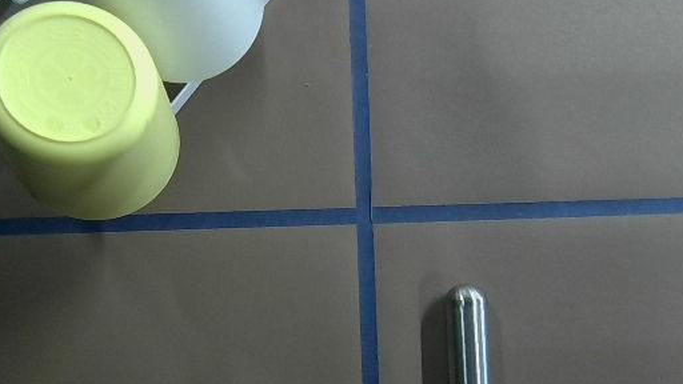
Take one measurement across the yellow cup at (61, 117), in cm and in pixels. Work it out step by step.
Physical size ≈ 5.7 cm
Endpoints: (1, 144), (157, 76)
Size in pixels = √((157 - 1)² + (144 - 76)²) = 170 px
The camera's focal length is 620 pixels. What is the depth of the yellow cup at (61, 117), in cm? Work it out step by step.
Depth = focal length × physical size / size in pixels = 620 × 5.7 / 170 = 20.8 cm
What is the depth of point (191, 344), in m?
0.360
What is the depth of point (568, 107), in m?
0.373
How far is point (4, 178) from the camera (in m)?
0.358
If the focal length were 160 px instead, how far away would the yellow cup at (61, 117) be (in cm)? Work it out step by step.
Depth = focal length × physical size / size in pixels = 160 × 5.7 / 170 = 5.4 cm
